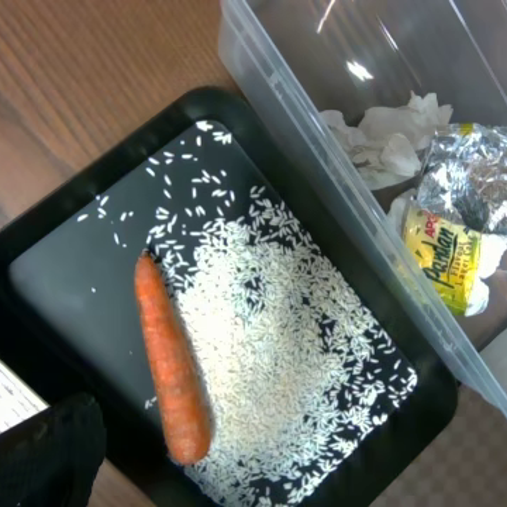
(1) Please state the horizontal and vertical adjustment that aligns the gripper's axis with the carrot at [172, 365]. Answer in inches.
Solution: To line the gripper up with the carrot at [172, 365] in its own frame, it should move 3.3 inches left and 4.2 inches down.
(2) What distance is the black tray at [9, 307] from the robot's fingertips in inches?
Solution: The fingertips are 9.6 inches from the black tray at [9, 307].
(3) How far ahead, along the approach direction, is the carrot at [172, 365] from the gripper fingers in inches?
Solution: Close to 5.7 inches.
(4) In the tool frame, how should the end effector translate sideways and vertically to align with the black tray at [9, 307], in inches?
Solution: In the gripper frame, pointing the fingers straight at the black tray at [9, 307] calls for a shift of 6.9 inches left and 2.9 inches down.
